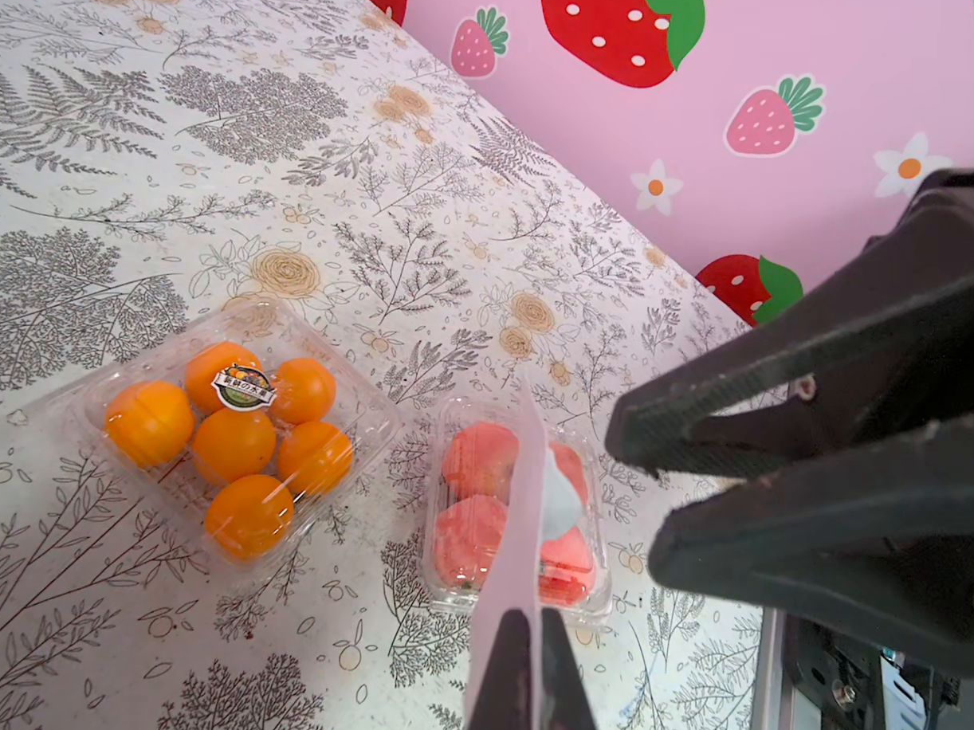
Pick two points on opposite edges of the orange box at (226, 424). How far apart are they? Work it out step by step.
Physical size ≈ 11.4 cm
Edge pixels: (146, 351), (322, 511)
Size in pixels = √((322 - 146)² + (511 - 351)²) = 238 px
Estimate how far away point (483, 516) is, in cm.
24.6
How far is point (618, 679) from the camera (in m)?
0.272
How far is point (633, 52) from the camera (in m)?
0.589
